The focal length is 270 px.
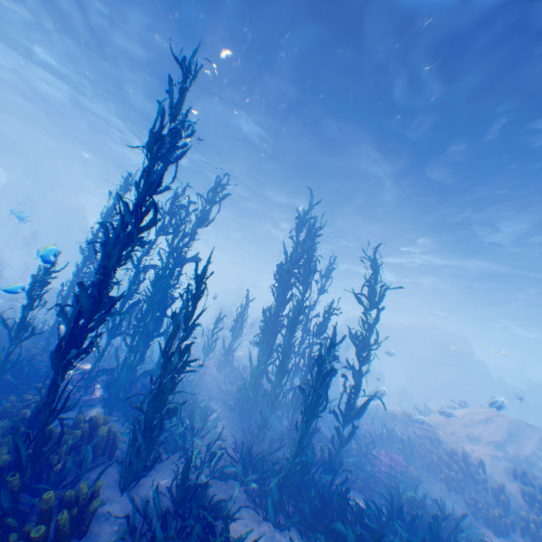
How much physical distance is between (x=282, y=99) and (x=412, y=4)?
5212 mm

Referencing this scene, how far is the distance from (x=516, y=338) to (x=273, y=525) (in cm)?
4756

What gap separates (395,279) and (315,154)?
20.9 m

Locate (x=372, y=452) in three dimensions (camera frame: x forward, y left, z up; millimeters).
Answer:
(10062, -3758, -6745)

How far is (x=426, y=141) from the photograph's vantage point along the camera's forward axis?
1077 cm

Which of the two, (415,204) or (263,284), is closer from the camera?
(415,204)

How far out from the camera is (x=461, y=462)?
378 inches

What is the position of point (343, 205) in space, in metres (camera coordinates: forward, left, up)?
(17.72, -4.73, 4.29)

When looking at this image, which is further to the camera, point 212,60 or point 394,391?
point 394,391

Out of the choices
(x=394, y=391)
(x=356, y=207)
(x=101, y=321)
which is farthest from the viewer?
(x=394, y=391)

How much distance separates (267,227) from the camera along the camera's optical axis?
2672 centimetres

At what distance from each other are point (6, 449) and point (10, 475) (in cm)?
106

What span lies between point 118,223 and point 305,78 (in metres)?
8.76

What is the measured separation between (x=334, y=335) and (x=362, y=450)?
6069 mm

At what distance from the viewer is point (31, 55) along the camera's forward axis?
1339 centimetres

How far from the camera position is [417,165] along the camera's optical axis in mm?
12172

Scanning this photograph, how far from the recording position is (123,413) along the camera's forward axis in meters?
7.32

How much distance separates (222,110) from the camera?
1280 centimetres

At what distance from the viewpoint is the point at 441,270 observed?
23.0 metres

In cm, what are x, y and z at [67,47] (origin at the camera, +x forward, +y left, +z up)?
(1208, 908, 998)

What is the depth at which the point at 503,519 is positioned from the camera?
25.2 ft

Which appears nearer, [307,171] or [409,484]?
[409,484]

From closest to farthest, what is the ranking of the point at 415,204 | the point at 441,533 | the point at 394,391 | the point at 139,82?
the point at 441,533
the point at 139,82
the point at 415,204
the point at 394,391
